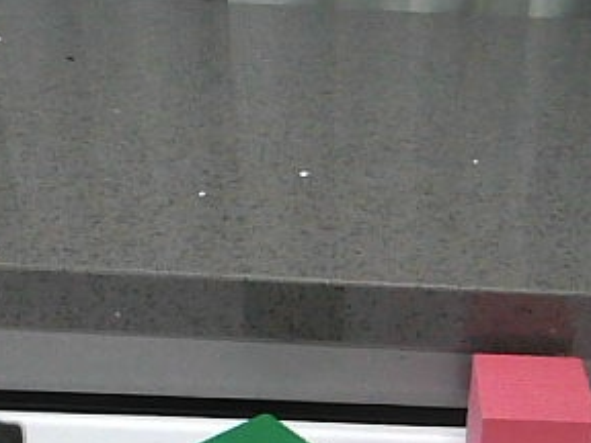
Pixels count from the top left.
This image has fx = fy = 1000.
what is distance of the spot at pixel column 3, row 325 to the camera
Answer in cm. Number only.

57.5

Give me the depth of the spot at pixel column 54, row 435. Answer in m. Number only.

0.571

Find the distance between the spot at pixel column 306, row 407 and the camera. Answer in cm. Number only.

58.6

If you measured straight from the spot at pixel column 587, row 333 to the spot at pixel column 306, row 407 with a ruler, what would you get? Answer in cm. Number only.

16.7

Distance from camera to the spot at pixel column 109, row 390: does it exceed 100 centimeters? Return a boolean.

false

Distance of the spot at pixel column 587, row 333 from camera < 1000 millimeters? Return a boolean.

true

